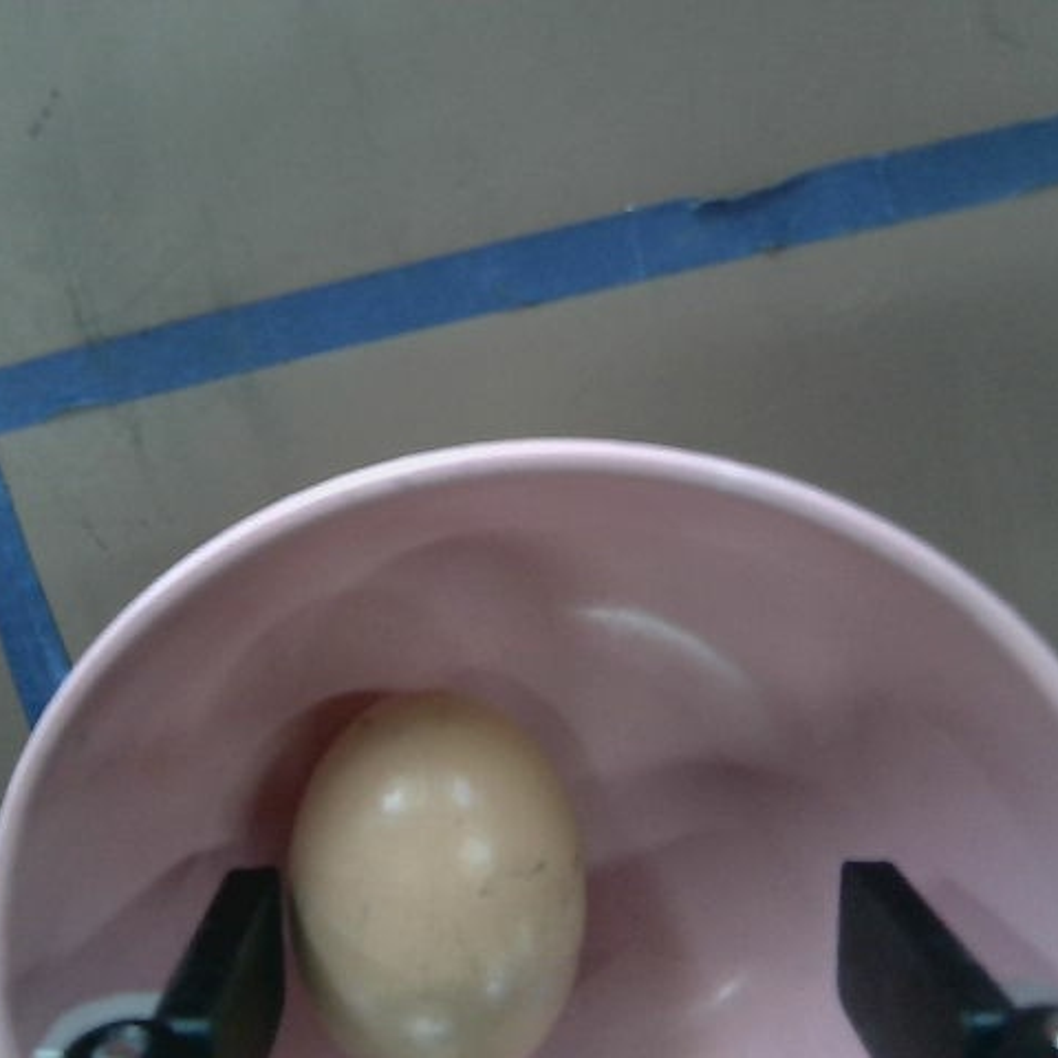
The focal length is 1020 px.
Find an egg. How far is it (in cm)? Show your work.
Location: (437, 887)
Edge pixels: (289, 876), (583, 876)
Size in pixels = 583 - 289 = 294 px
True size ≈ 4.2 cm
Depth = focal length * true size / size in pixels = 1020 * 4.2 / 294 = 14.6 cm
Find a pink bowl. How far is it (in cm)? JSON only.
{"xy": [770, 693], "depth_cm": 14.9}
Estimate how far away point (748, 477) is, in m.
0.10
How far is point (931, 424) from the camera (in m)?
0.15
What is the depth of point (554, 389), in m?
0.15
